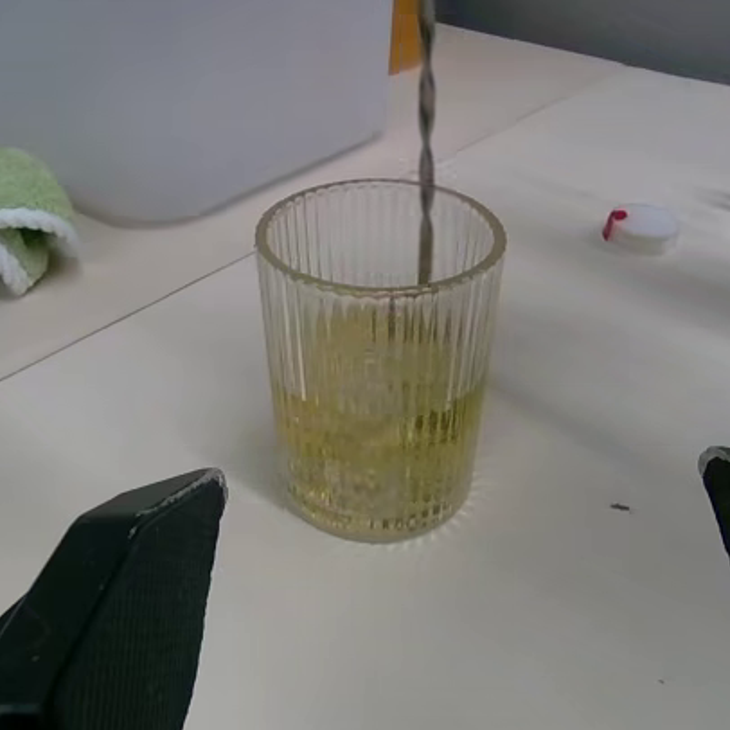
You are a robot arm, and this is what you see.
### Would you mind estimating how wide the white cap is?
1.5 in or so.

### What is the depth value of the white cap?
I'd say 15.1 in.

